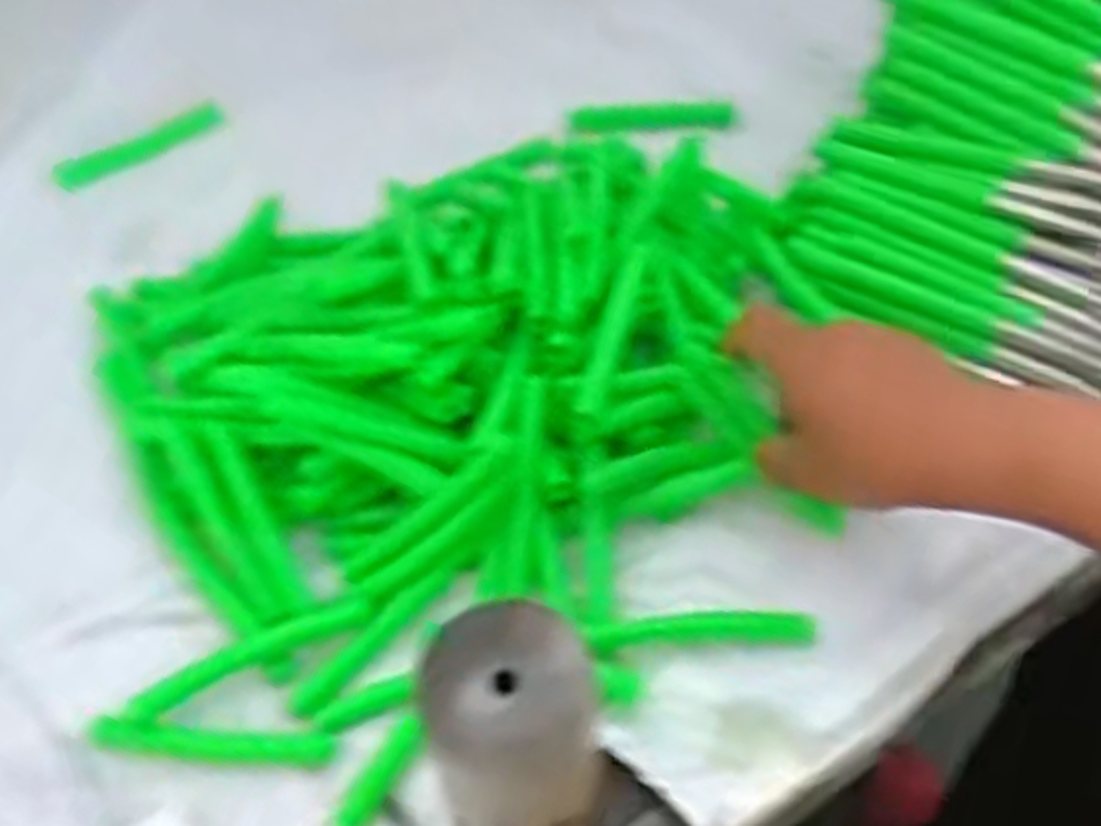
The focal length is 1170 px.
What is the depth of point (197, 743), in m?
0.48
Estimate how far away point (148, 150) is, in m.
0.70
